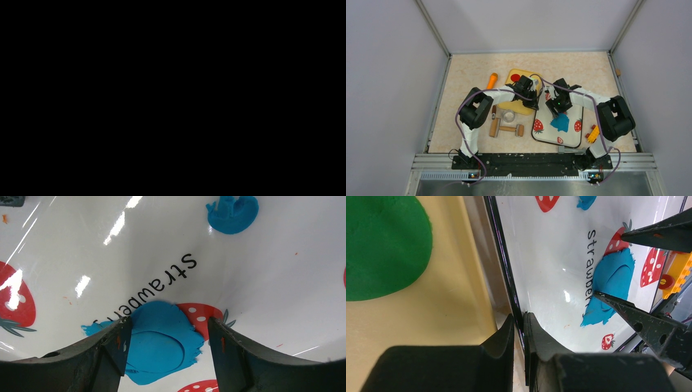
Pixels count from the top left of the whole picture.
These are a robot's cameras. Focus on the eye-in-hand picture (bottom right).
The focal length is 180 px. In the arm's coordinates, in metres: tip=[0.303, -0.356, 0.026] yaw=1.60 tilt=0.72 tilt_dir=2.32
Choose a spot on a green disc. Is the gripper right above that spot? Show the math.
Green disc: at (383, 245)
Going straight down, the gripper lands at: (521, 317)
Error right in the image ≈ -0.079 m
Error up in the image ≈ 0.065 m
Image right, in the arm's axes = (cos(yaw), sin(yaw)) = (cos(1.60), sin(1.60)) = (-0.029, 1.000)
Image up, in the arm's axes = (-sin(yaw), cos(yaw)) = (-1.000, -0.029)
Move = error right * image right + error up * image up = -0.079 * (-0.029, 1.000) + 0.065 * (-1.000, -0.029) = (-0.063, -0.081) m
Goal = tip + move = (0.303, -0.356) + (-0.063, -0.081) = (0.240, -0.437) m
Distance to move = sqrt((-0.063)^2 + (-0.081)^2) = 0.103 m
Lined up (within 0.02 m)? 0.103 >= 0.02, so no
